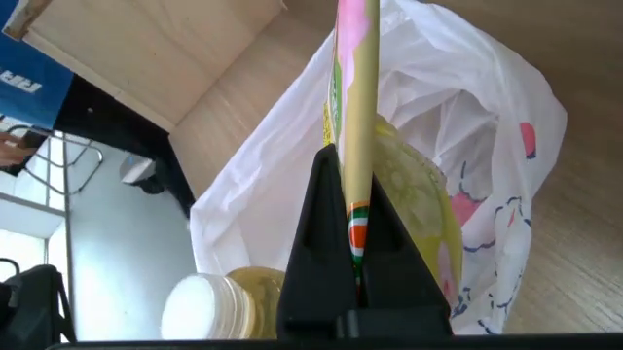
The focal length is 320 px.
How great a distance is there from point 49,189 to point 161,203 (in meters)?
1.45

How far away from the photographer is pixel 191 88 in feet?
1.92

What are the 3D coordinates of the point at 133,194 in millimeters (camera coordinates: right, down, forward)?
(-1133, 143, 2032)

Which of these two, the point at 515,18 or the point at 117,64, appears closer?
the point at 515,18

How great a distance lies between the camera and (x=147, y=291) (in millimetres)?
1561

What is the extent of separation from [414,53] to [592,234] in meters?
0.19

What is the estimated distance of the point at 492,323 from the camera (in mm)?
156

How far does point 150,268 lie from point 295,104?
1.66m

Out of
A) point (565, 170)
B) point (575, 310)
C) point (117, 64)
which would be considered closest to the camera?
point (575, 310)

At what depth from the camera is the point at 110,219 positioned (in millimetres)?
2043

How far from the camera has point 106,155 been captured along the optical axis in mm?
2510

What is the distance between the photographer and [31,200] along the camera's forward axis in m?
2.50

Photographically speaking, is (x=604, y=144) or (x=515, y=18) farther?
(x=515, y=18)

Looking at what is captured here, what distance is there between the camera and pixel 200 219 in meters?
0.30

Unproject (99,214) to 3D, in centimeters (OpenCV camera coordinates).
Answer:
(-143.0, 28.4, 214.3)

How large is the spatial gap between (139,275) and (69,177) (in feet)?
5.31

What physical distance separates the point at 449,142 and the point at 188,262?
1.48 m

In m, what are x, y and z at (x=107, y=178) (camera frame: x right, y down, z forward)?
(-1.488, 0.043, 2.318)

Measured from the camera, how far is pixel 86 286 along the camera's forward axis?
184.1 centimetres

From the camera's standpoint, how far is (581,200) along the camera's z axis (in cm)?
23.2

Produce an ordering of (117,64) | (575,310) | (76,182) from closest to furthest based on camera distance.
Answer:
(575,310) < (117,64) < (76,182)

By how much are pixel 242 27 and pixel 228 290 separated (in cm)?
53.1

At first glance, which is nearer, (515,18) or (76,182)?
(515,18)
